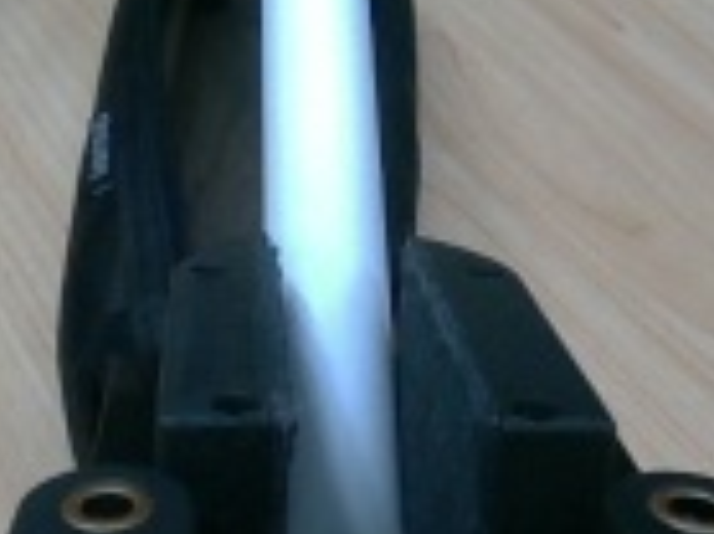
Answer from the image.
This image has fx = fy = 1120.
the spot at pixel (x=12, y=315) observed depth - 27 centimeters
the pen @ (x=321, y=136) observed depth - 12 centimeters
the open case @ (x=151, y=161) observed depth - 21 centimeters
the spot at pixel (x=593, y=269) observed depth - 31 centimeters
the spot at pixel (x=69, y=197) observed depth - 30 centimeters
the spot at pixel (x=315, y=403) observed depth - 10 centimeters
